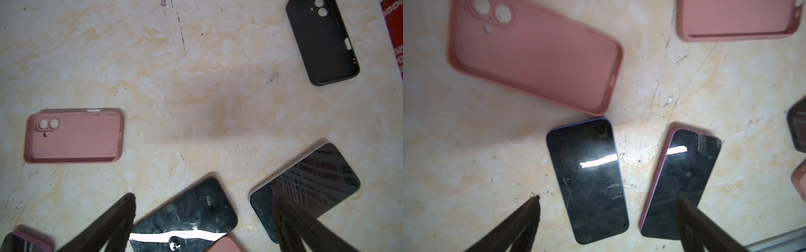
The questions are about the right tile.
the blue phone at pixel (x=588, y=181) or the pink case at pixel (x=534, y=63) farther away - the blue phone
farthest of the spot at (x=618, y=174) and the spot at (x=609, y=44) - the spot at (x=618, y=174)
farther from viewpoint the spot at (x=557, y=235) vs the spot at (x=774, y=241) - the spot at (x=774, y=241)
depth of the maroon phone at pixel (x=680, y=183) - 7 inches
the spot at (x=459, y=158) observed depth - 6 inches
the spot at (x=729, y=52) depth estimate - 7 inches
